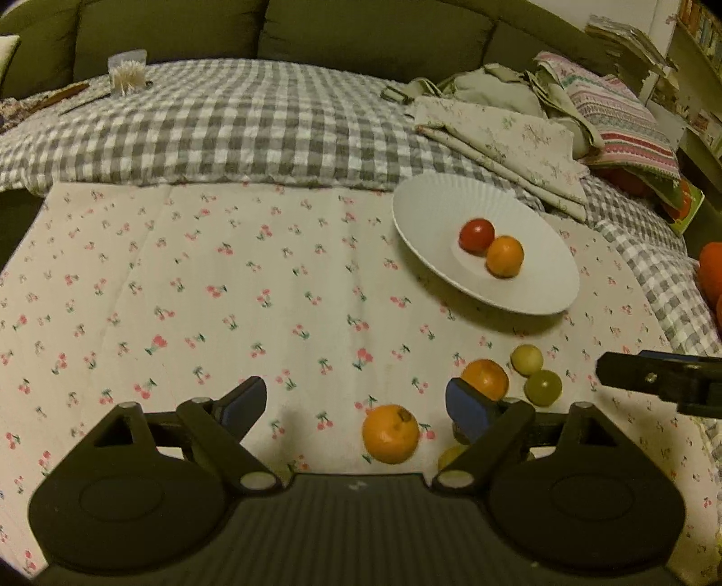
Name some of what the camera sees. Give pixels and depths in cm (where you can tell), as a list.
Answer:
- white ribbed plate (429,212): 34.2 cm
- loose orange (391,434): 18.3 cm
- grey checked blanket (253,131): 34.0 cm
- red fruit (476,235): 31.9 cm
- clear toothpick cup (127,72)
- striped cushion (618,117)

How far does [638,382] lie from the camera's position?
0.397 ft

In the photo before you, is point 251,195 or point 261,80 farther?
point 261,80

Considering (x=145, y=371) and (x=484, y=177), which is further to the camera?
(x=484, y=177)

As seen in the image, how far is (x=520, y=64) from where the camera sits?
68.1 centimetres

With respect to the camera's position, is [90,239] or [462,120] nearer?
[90,239]

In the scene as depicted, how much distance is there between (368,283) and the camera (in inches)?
11.28

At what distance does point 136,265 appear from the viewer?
0.829 feet

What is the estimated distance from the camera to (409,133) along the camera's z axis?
0.406 meters

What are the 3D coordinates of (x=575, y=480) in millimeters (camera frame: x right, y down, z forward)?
(45, 37, 52)

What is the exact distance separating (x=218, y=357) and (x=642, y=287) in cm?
51.9

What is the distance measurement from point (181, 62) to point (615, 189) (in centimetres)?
101.5

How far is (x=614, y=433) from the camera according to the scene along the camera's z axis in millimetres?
66

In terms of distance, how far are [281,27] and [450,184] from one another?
2.137ft

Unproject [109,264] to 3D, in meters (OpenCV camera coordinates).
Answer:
(-0.225, -0.035, 0.246)

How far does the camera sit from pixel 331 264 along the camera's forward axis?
291 millimetres

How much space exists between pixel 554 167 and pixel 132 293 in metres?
0.609

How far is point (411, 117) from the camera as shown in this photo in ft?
1.473
